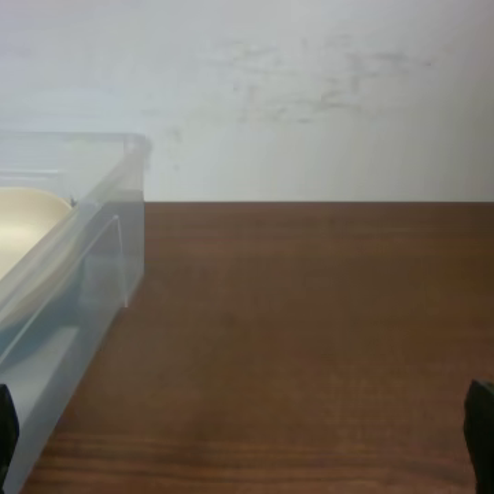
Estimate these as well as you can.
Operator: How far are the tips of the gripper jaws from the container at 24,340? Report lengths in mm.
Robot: 172 millimetres
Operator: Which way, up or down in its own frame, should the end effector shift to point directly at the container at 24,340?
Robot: down
